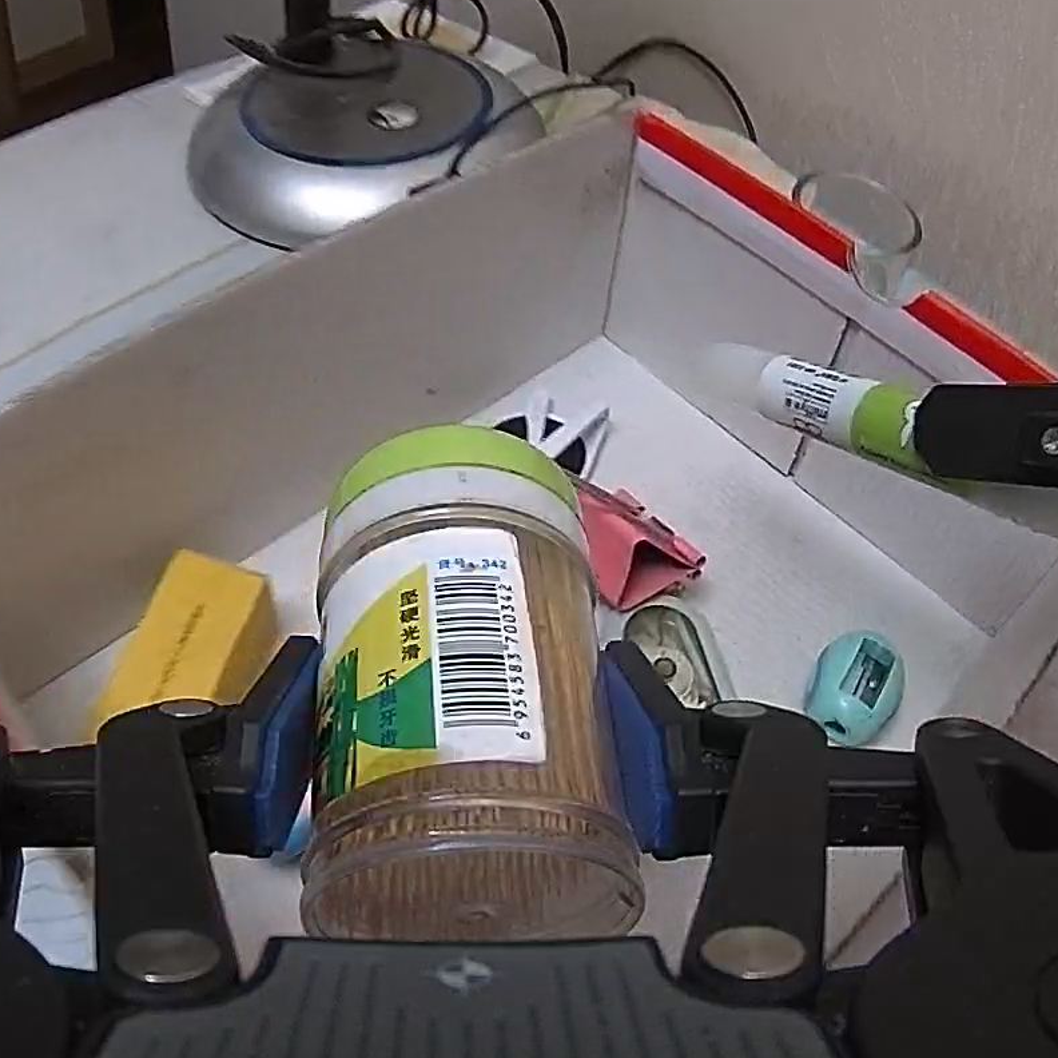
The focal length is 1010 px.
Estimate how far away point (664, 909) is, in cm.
25.4
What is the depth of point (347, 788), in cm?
11.5
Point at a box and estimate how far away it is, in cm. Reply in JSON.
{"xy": [579, 269], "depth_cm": 37.9}
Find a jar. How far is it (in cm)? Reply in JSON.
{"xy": [468, 782], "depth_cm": 10.8}
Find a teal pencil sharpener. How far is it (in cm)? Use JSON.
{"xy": [854, 691], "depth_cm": 29.5}
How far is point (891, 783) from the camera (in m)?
0.089
